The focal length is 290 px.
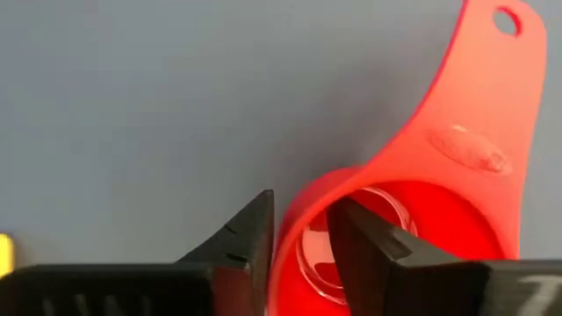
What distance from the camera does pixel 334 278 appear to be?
0.367 feet

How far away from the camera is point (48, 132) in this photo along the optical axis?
4.53 inches

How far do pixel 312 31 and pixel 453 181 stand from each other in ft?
0.242

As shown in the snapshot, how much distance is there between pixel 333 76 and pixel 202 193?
7.2 centimetres

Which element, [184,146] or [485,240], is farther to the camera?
[184,146]

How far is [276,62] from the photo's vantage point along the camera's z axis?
4.48 inches

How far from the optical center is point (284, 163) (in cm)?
12.1

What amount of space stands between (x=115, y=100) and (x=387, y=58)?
4.30 inches

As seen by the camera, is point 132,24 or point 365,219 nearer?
point 365,219

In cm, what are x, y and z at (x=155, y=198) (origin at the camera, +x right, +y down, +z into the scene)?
(-5.2, 1.7, 12.2)

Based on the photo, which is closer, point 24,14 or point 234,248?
point 234,248

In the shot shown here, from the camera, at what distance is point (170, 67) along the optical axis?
0.113 m

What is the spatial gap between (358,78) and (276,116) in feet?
0.119

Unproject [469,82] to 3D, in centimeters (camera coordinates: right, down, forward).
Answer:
(5.2, -2.1, 7.9)

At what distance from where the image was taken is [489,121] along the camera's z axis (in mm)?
80

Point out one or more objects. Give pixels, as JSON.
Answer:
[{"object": "red cup", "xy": [413, 189]}]

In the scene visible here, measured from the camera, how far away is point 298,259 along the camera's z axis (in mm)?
107

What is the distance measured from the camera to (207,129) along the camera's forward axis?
11.8cm
